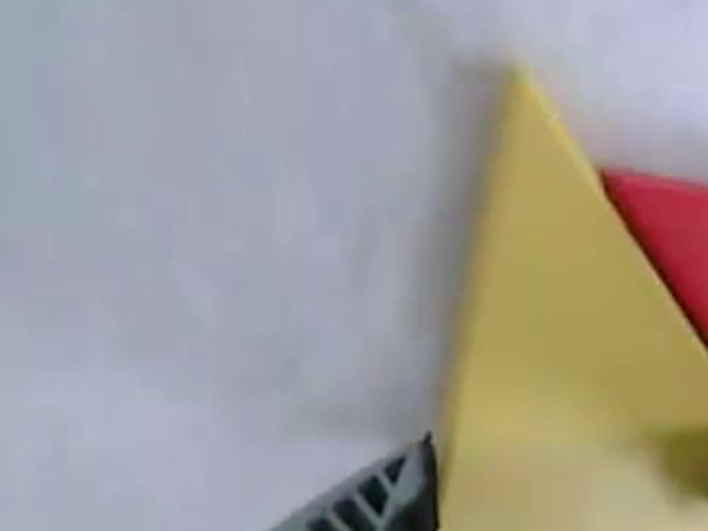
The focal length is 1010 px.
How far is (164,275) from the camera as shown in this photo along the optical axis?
0.403ft

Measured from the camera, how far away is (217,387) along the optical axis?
126mm

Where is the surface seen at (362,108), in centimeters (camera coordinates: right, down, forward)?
(0.1, -1.8, 11.7)

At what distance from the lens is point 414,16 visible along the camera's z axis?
11.4 cm

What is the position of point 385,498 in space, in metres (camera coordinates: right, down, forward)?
(0.003, 0.026, 0.112)

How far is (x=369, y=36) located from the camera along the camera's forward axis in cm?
11.5

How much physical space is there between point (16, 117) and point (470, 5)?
5.2 cm

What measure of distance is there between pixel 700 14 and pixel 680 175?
0.018 metres

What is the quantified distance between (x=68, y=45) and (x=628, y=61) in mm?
62

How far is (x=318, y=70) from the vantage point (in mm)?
116

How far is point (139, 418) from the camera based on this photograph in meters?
0.127

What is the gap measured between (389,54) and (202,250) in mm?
32

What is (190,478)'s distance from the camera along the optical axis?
0.422ft

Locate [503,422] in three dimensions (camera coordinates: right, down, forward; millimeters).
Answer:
(18, 19, 118)

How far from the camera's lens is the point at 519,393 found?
0.117 m

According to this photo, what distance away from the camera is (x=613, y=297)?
0.113m

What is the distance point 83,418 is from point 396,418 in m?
0.038
